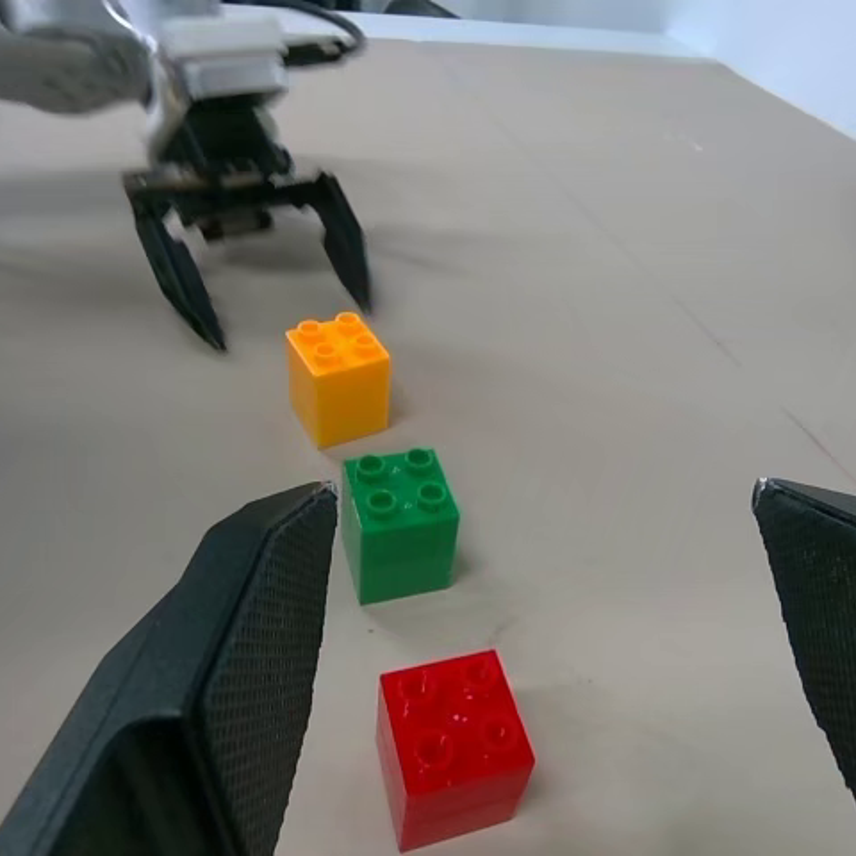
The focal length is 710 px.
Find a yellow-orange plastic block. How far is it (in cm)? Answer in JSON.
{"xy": [339, 364], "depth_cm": 27.0}
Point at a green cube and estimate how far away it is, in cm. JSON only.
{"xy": [400, 509], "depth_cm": 22.3}
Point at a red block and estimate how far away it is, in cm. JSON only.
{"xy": [455, 749], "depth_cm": 16.9}
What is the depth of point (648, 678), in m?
0.225
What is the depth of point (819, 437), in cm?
33.7
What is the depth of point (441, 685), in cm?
18.0
